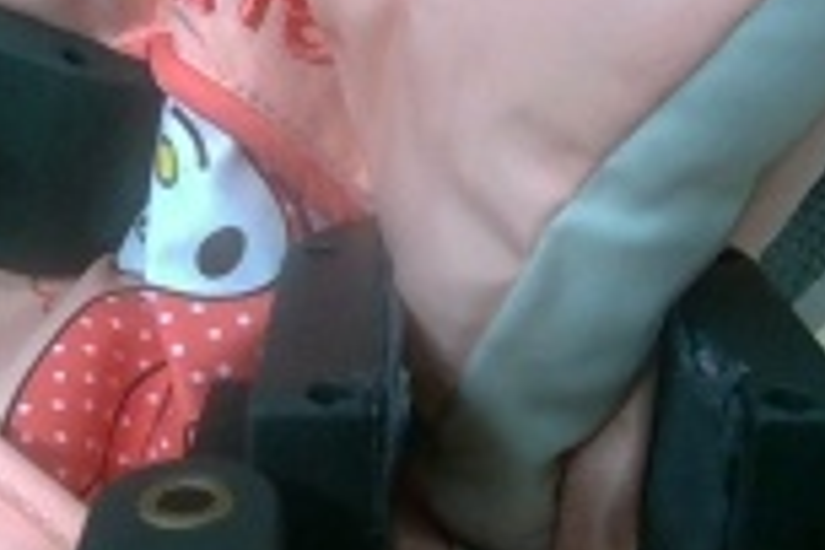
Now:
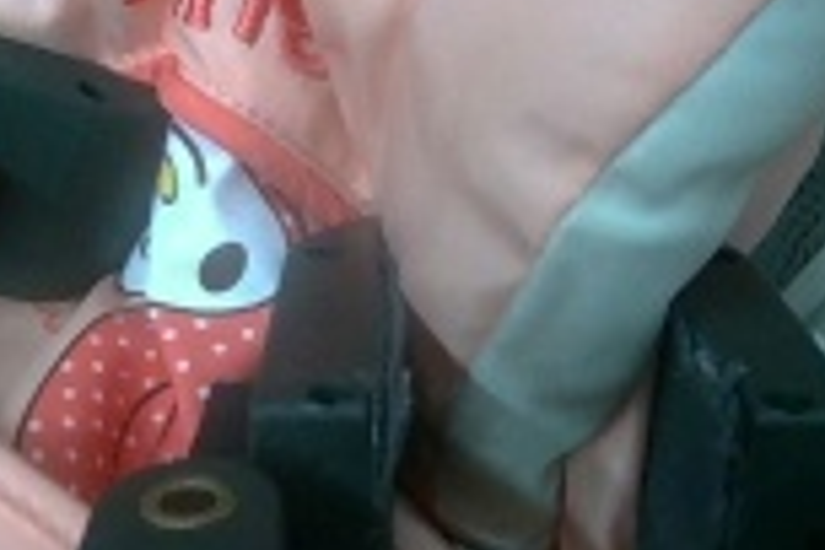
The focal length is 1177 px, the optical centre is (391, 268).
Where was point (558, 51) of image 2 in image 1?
moved
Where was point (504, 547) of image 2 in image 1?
moved
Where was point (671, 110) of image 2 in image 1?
moved
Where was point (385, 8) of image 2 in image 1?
moved
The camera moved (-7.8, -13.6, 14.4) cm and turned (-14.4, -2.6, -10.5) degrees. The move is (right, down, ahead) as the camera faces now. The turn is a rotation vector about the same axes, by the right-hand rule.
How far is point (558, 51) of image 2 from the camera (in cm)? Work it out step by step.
Match in image 1: it moved, so can't triangulate
Estimated depth: about 7.2 cm
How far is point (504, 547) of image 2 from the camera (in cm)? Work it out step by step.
Match in image 1: it moved, so can't triangulate
Estimated depth: about 9.3 cm
